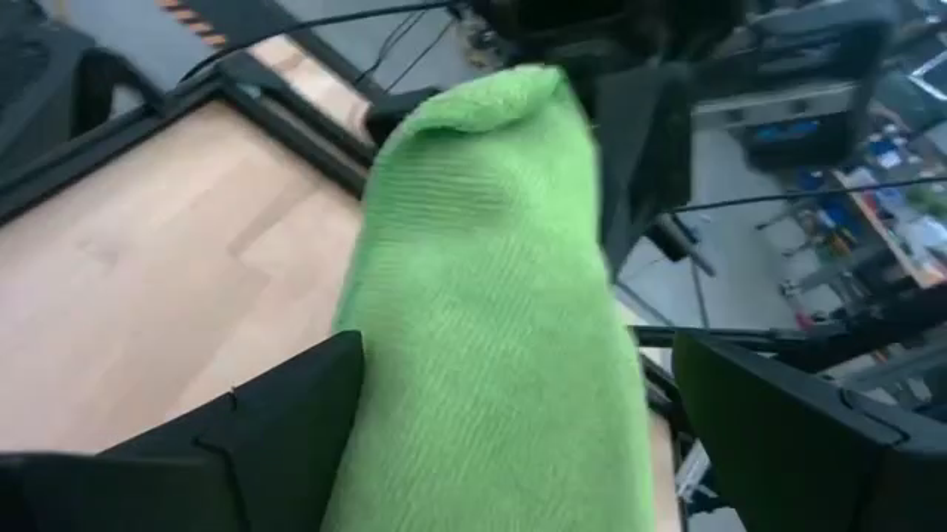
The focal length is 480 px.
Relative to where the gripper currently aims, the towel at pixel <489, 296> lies 8 mm to the left and 14 mm up.
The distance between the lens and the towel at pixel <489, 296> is 104 mm.
